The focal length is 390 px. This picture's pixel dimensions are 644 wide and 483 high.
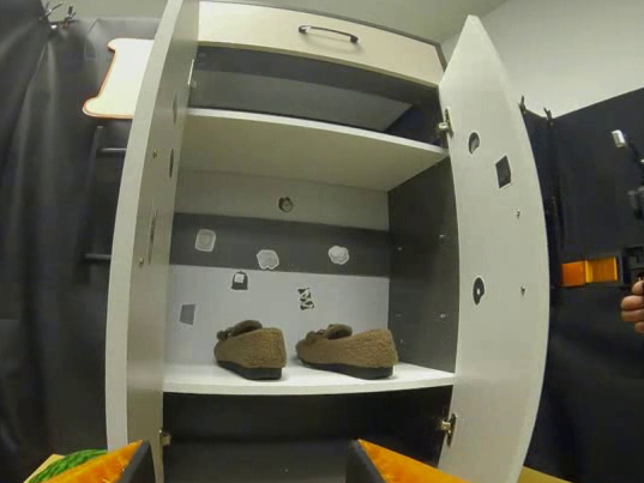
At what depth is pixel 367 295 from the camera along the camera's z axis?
34.86 inches

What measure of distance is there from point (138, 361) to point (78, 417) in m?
0.654

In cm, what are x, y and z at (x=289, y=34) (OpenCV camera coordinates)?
(-3.9, -44.5, 62.3)

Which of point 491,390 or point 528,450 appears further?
point 528,450

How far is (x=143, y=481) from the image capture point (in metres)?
0.104

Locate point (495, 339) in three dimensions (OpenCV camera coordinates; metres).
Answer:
(0.264, 0.154, 0.510)

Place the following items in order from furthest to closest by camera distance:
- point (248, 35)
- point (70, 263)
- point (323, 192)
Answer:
point (323, 192), point (70, 263), point (248, 35)

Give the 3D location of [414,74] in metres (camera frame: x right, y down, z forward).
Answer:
(0.198, -0.378, 0.689)

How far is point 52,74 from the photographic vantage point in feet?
2.439

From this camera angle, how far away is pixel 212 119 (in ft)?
1.907

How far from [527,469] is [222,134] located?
1.097m

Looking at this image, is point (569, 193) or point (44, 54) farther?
point (569, 193)

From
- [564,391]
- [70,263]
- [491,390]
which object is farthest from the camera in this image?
[564,391]

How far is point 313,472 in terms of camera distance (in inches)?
20.20

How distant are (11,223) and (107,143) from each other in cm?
30.8

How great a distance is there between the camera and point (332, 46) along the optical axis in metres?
0.646

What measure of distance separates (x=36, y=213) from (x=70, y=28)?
684 millimetres

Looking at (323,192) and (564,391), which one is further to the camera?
(564,391)

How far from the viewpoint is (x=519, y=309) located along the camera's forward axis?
1.562ft

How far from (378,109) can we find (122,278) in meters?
0.772

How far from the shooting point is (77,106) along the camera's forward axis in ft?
2.475

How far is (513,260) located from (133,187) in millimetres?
491

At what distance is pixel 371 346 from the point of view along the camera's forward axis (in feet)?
1.850
